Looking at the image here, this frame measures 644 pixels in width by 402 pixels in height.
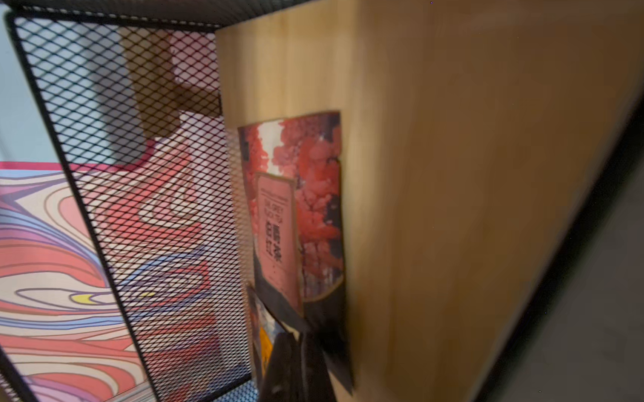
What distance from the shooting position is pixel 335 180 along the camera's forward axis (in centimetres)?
7.7

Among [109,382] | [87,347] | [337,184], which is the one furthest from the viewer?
[109,382]

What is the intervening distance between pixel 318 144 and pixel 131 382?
79.6 centimetres

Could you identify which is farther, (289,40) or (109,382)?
(109,382)

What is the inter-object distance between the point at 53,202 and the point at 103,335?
0.293 meters

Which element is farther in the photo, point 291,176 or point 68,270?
point 68,270

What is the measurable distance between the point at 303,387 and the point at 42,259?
561 millimetres

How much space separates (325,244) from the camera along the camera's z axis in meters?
0.087

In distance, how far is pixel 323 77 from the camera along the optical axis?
0.069 metres

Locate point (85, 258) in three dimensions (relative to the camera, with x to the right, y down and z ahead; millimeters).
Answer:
(-422, 95, 417)

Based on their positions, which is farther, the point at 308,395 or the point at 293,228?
the point at 293,228

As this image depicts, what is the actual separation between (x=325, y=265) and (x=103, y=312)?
0.615 metres

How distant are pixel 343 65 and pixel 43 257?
0.581 metres

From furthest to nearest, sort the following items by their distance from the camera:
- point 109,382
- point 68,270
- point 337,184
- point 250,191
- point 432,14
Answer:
point 109,382, point 68,270, point 250,191, point 337,184, point 432,14

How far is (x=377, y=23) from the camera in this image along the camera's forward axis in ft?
0.181

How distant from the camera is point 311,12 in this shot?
0.228 ft

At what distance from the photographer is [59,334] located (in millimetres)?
444

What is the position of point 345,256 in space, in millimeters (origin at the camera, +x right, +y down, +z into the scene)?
(7, 17, 83)

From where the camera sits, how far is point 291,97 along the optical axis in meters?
0.082

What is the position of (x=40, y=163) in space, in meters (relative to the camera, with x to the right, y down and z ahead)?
(-0.407, -0.051, 0.335)

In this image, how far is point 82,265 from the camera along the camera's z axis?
41.9 cm

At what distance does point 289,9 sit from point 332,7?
22mm

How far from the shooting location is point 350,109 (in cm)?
6.5
